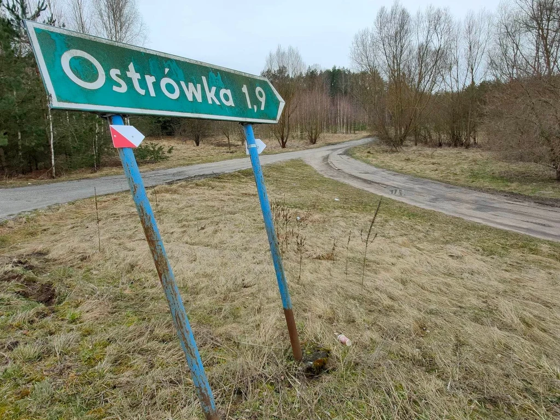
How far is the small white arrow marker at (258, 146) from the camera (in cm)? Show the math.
Opposite edges: (245, 146), (266, 146)
Physical size parallel to the image plane: about 13.8 cm
Size in pixels = 266 - 245 = 21 px
Focal length: about 290 px
Depth = focal length * physical size / size in pixels = 290 * 13.8 / 21 = 190.6 cm
